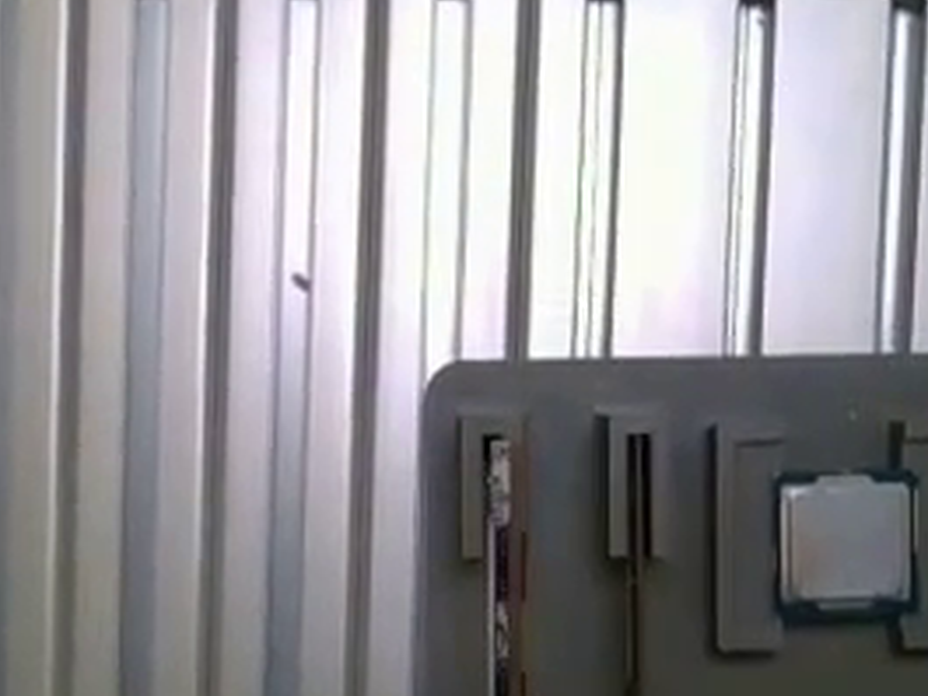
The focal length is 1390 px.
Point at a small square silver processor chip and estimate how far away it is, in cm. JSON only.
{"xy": [845, 522], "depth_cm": 34.5}
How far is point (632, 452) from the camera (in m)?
0.340
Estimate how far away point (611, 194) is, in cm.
36.1
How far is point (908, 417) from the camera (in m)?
0.351
